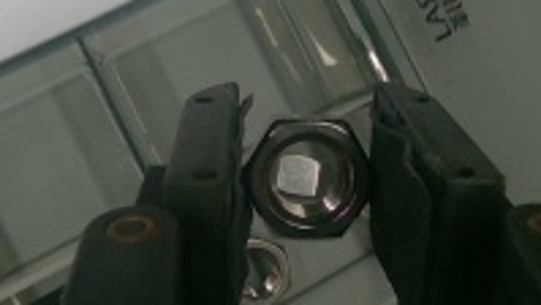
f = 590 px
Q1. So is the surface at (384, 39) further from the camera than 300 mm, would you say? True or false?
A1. False

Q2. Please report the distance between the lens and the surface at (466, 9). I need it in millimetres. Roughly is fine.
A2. That's 186 mm.

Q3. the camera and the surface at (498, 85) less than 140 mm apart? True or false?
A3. False

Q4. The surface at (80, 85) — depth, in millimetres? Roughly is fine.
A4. Maybe 179 mm.

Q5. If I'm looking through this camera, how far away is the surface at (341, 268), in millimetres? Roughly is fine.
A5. The depth is 194 mm.

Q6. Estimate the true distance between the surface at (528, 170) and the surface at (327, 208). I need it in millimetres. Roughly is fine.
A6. I get 127 mm.

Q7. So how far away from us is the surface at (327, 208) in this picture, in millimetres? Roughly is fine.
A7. It's 90 mm away.

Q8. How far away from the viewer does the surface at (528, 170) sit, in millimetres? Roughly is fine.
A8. The surface at (528, 170) sits about 194 mm away.

